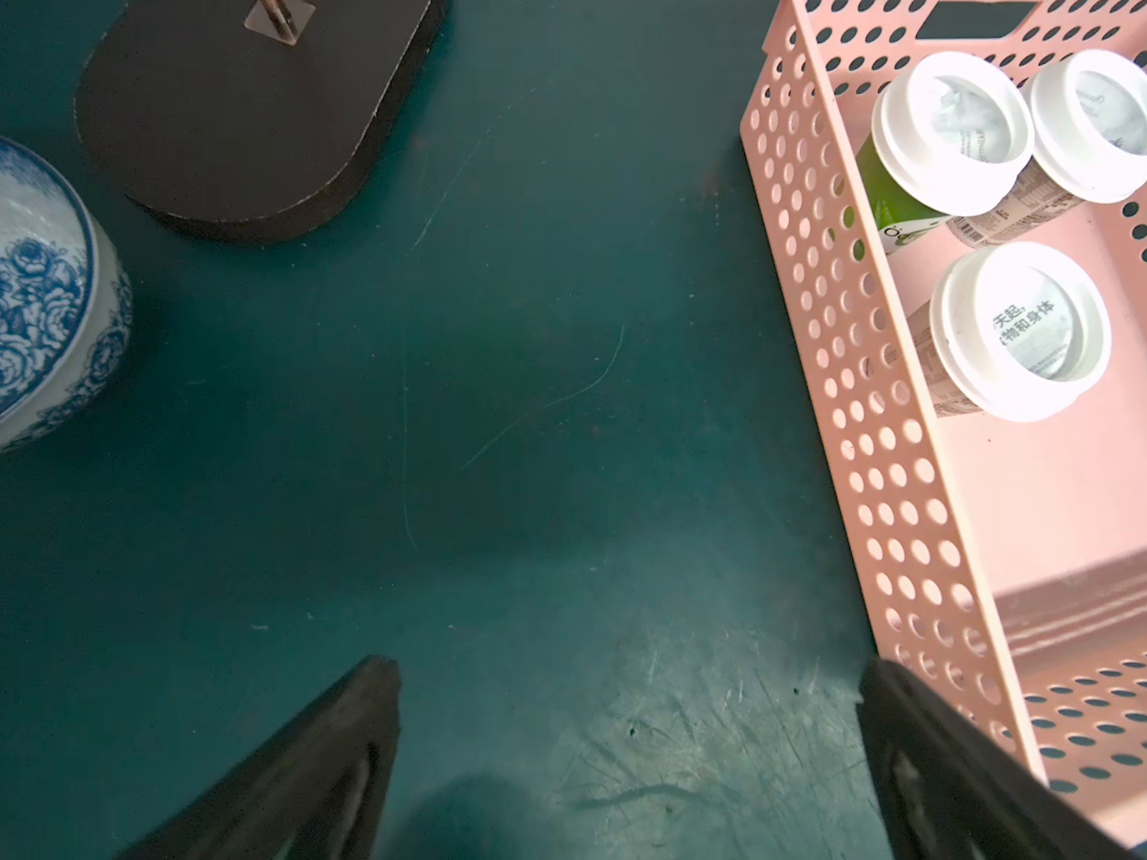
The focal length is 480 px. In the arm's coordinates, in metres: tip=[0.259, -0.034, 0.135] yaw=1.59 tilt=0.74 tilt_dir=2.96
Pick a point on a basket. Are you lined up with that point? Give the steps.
Basket: at (882, 417)
Spot straight below the gripper: (583, 613)
Offset right in the image ≈ 0.117 m
Offset up in the image ≈ 0.074 m
Image right, in the arm's axes = (cos(yaw), sin(yaw)) = (cos(1.59), sin(1.59)) = (-0.019, 1.000)
Image up, in the arm's axes = (-sin(yaw), cos(yaw)) = (-1.000, -0.019)
Move = offset right × image right + offset up × image up = 0.117 × (-0.019, 1.000) + 0.074 × (-1.000, -0.019) = (-0.076, 0.116) m
Target = tip + move = (0.259, -0.034) + (-0.076, 0.116) = (0.183, 0.082) m
Distance to move = √((-0.076)² + 0.116²) = 0.139 m
Lined up (within 0.02 m)? 0.139 ≥ 0.02, so no
